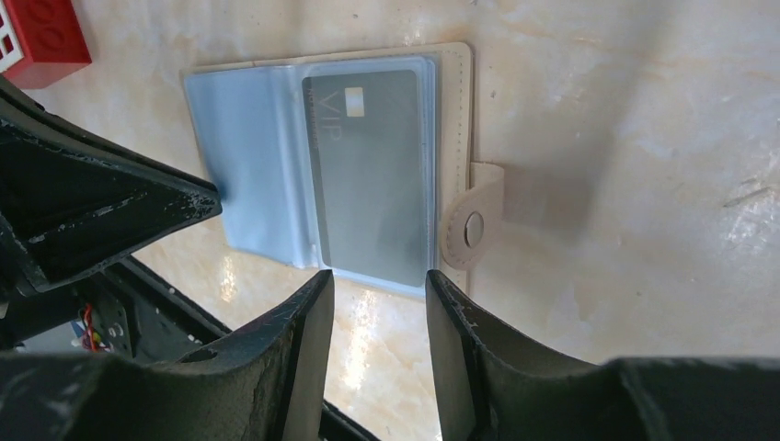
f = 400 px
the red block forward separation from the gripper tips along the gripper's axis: 16 cm
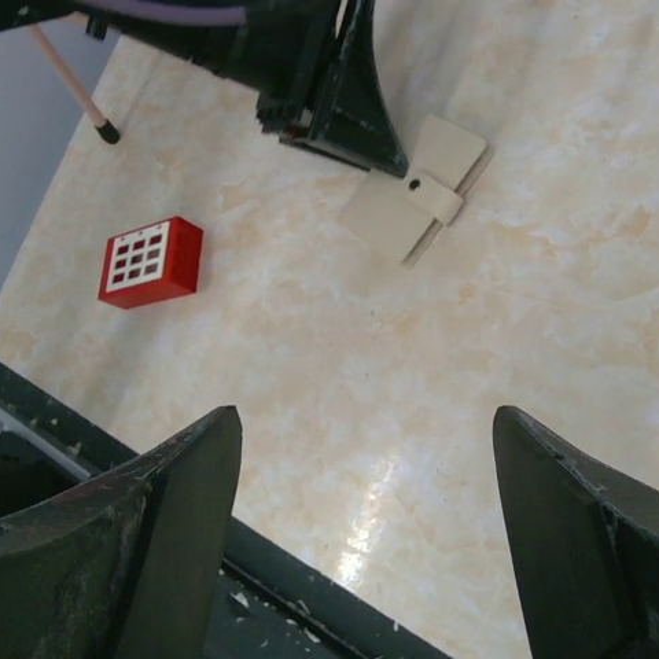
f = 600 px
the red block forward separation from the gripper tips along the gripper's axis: 31 cm
